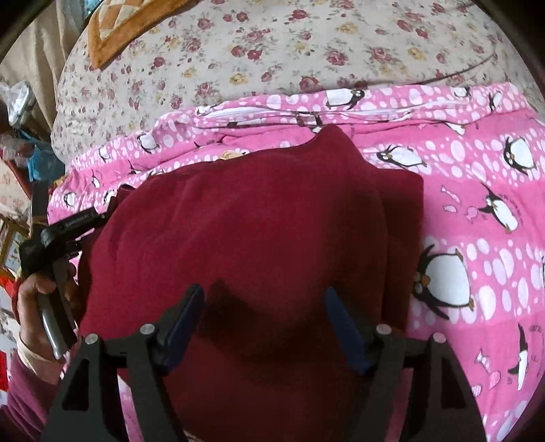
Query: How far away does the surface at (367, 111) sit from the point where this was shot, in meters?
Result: Depth: 0.19 meters.
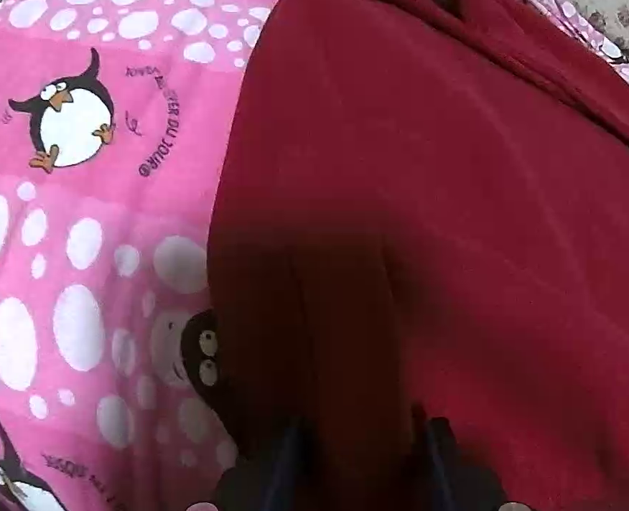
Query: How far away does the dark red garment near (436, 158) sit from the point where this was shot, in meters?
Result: Depth: 0.17 meters.
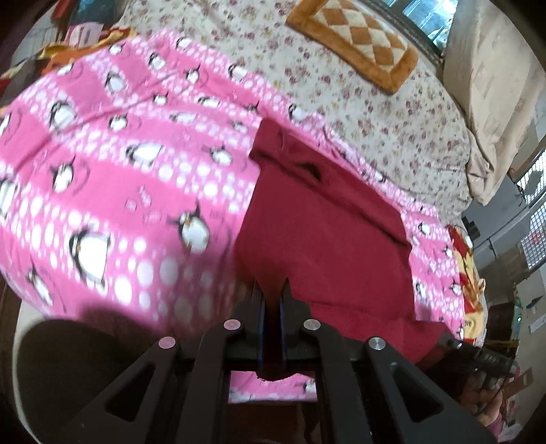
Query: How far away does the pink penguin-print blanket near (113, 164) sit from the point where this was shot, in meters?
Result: Depth: 0.19 meters.
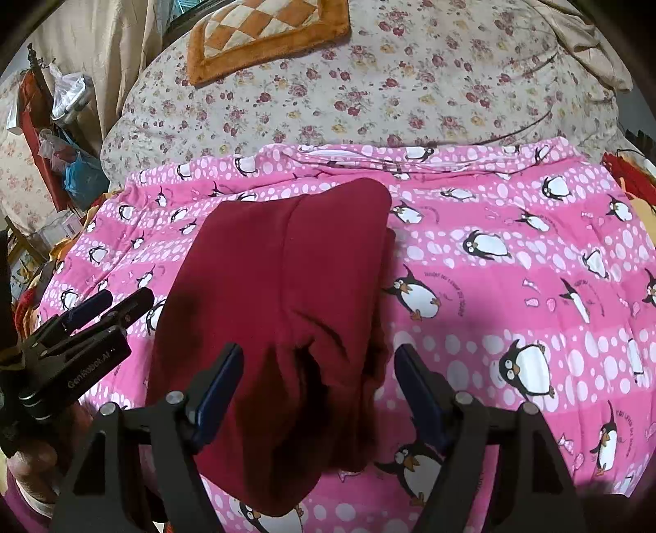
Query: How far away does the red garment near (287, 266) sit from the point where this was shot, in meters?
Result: Depth: 0.17 meters.
